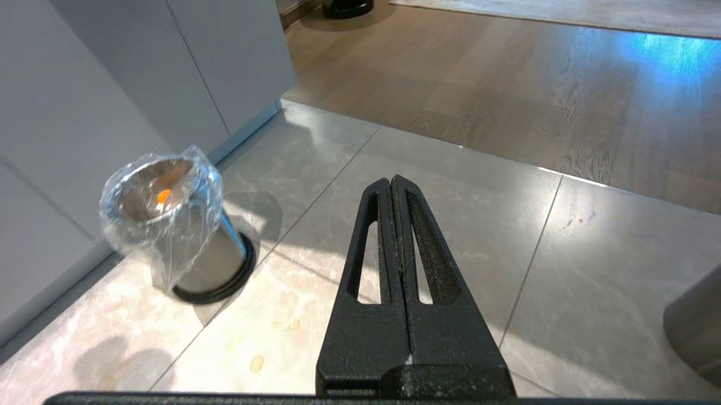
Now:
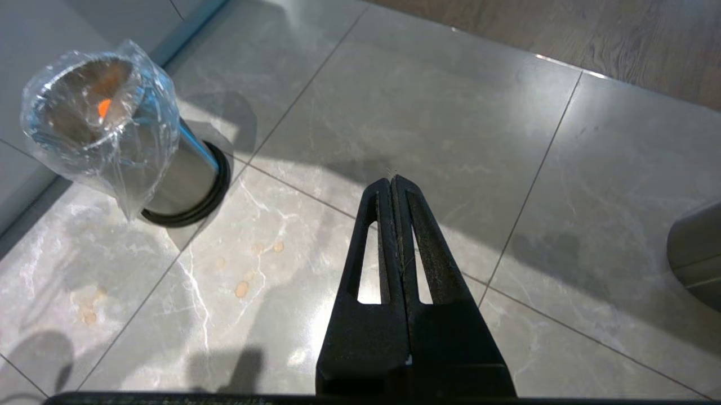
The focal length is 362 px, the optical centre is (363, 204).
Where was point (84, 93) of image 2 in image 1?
[150, 185]
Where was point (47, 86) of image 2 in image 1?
[125, 178]
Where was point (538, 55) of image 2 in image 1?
[525, 163]
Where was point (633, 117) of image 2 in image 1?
[613, 211]
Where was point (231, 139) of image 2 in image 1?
[259, 230]
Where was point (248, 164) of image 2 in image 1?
[272, 250]
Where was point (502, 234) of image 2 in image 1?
[503, 314]
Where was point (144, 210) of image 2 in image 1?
[175, 287]
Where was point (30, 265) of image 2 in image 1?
[63, 339]
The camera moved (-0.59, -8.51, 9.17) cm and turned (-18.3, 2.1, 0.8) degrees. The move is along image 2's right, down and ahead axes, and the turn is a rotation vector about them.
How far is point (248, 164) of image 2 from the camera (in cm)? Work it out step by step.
Same point in image 1: (272, 250)
Lens distortion: small
With the camera's turn undone = (272, 250) rotated by (18.3, -2.1, -0.8) degrees = (256, 135)
Disparity in y = 135 − 164 = -29 px
Pixels from centre = 135 − 204 = -69 px
Depth = (focal length × move down − pixels from centre × move ahead) / disparity = (362 × (-8.51) − (-69) × 9.17) / (-29) = (-3080.62 − (-632.73)) / (-29) = -2447.89 / (-29) = 84.4 cm
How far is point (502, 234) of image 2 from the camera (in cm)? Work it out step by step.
Same point in image 1: (503, 314)
Lens distortion: small
With the camera's turn undone = (503, 314) rotated by (18.3, -2.1, -0.8) degrees = (483, 193)
Disparity in y = 193 − 234 = -41 px
Pixels from centre = 193 − 204 = -11 px
Depth = (focal length × move down − pixels from centre × move ahead) / disparity = (362 × (-8.51) − (-11) × 9.17) / (-41) = (-3080.62 − (-100.87)) / (-41) = -2979.75 / (-41) = 72.7 cm
